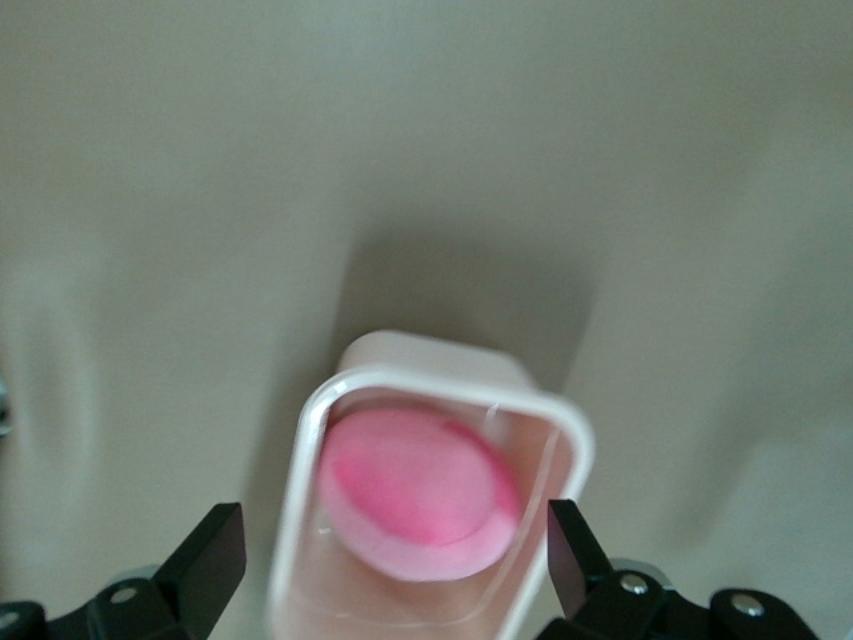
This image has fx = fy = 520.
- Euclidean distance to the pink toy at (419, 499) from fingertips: 26.8 centimetres
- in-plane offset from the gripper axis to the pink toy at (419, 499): 0.5 centimetres right, then 11.3 centimetres down
